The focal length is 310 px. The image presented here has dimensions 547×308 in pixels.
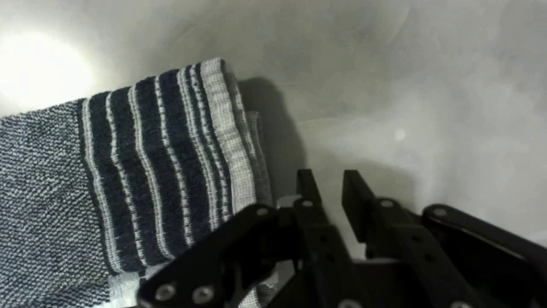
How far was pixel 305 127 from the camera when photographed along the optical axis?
0.223 metres

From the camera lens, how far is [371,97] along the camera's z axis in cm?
21.7

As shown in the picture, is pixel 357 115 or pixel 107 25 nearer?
pixel 357 115

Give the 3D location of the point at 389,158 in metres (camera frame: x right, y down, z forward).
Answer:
(0.078, 0.002, 0.214)

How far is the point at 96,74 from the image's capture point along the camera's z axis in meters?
0.251

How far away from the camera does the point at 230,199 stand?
191 millimetres

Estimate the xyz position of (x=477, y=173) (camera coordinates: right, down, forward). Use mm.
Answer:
(132, 11, 205)

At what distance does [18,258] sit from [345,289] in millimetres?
236

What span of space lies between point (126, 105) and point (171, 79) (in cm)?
3.7

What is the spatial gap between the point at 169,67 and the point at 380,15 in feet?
0.522

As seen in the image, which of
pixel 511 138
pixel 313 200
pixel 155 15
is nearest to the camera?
pixel 313 200

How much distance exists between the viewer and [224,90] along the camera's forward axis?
19.8 centimetres

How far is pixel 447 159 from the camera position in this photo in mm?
208

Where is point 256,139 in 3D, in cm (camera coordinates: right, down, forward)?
(-1.2, -1.0, 20.0)

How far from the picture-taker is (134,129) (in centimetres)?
20.9

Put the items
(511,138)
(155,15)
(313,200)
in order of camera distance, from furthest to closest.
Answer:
(155,15), (511,138), (313,200)

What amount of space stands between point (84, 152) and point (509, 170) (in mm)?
281

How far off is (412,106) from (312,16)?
95 millimetres

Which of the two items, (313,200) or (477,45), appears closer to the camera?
(313,200)

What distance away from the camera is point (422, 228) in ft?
0.338

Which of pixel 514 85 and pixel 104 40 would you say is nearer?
pixel 514 85

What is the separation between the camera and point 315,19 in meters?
0.225

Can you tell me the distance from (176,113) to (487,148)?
20.3cm
